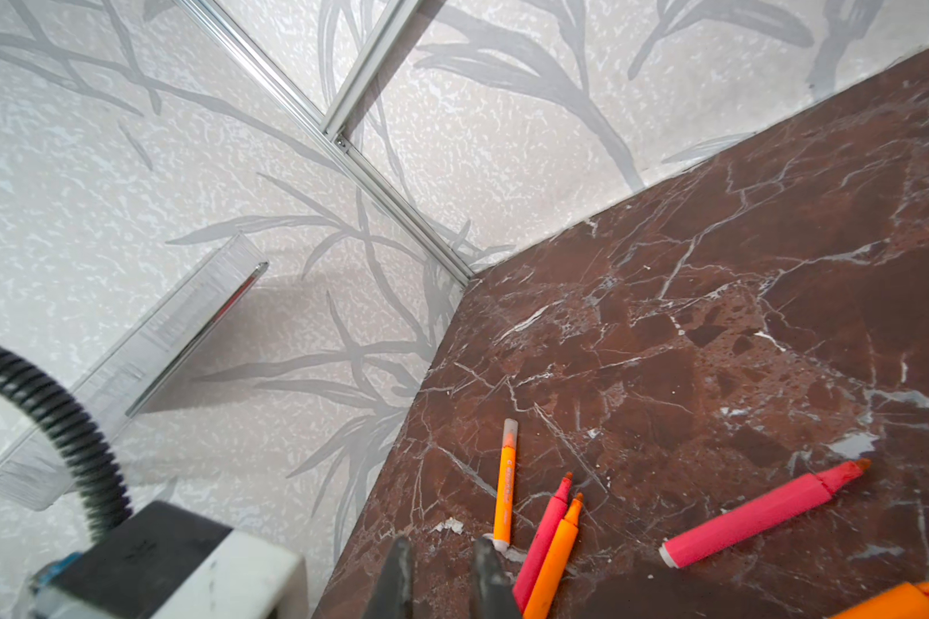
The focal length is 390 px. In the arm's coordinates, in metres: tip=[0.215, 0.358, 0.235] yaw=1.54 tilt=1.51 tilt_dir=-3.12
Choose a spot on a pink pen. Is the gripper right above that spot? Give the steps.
Pink pen: at (811, 490)
Where the gripper would land: (431, 556)
Error right in the picture ≈ 0.083 m
Error up in the picture ≈ 0.089 m
Picture right, in the arm's axes = (cos(yaw), sin(yaw)) = (cos(1.54), sin(1.54)) = (0.031, 1.000)
Picture up, in the arm's axes = (-sin(yaw), cos(yaw)) = (-1.000, 0.031)
Move = error right × picture right + error up × picture up = 0.083 × (0.031, 1.000) + 0.089 × (-1.000, 0.031) = (-0.086, 0.086) m
Target = tip + move = (0.215, 0.358) + (-0.086, 0.086) = (0.129, 0.444) m
Distance to move = √((-0.086)² + 0.086²) = 0.122 m
Lined up (within 0.02 m)? 0.122 ≥ 0.02, so no
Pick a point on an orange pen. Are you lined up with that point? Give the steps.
Orange pen: at (880, 612)
Where the gripper would land: (431, 556)
Error right in the picture ≈ 0.070 m
Error up in the picture ≈ 0.033 m (as if seen from straight overhead; perspective puts the point's pixel below the landing spot)
Picture right, in the arm's axes = (cos(yaw), sin(yaw)) = (cos(1.54), sin(1.54)) = (0.031, 1.000)
Picture up, in the arm's axes = (-sin(yaw), cos(yaw)) = (-1.000, 0.031)
Move = error right × picture right + error up × picture up = 0.070 × (0.031, 1.000) + 0.033 × (-1.000, 0.031) = (-0.031, 0.071) m
Target = tip + move = (0.215, 0.358) + (-0.031, 0.071) = (0.184, 0.429) m
Distance to move = √((-0.031)² + 0.071²) = 0.077 m
Lined up (within 0.02 m)? 0.077 ≥ 0.02, so no
